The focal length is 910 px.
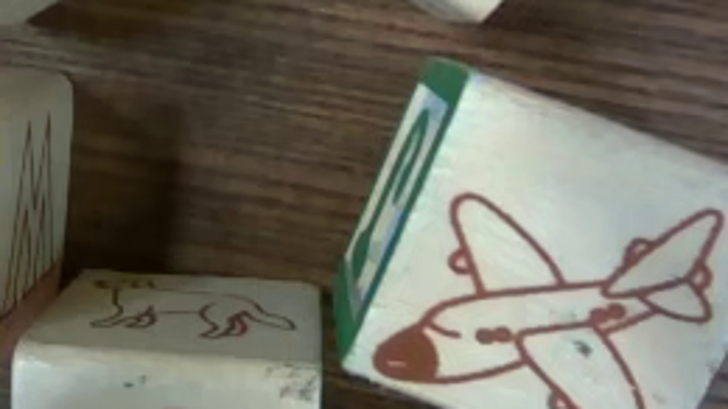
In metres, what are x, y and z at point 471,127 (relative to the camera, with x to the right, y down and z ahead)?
(0.009, -0.007, 0.080)

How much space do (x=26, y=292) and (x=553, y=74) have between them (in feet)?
0.213

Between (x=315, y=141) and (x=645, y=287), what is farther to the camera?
(x=315, y=141)

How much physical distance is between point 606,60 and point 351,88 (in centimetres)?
2.9

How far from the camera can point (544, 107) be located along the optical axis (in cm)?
8.1

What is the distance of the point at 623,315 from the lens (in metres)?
0.085

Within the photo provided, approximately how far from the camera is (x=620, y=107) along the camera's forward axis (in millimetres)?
112

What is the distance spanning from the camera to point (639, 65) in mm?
111

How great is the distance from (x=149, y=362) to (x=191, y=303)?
17mm

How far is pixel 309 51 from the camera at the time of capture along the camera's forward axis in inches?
4.26

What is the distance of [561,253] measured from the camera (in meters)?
0.083

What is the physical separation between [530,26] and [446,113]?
0.031 meters

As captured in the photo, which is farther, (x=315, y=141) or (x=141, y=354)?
(x=315, y=141)

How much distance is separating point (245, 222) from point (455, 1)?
0.145 feet

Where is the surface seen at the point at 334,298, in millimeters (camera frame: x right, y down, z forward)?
(-4, 11, 108)

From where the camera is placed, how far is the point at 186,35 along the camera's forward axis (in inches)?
4.21

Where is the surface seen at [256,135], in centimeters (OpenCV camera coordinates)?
(-1.3, -0.8, 11.0)

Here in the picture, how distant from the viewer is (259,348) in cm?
9.2

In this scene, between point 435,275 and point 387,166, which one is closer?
point 435,275

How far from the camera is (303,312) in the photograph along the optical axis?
0.104m
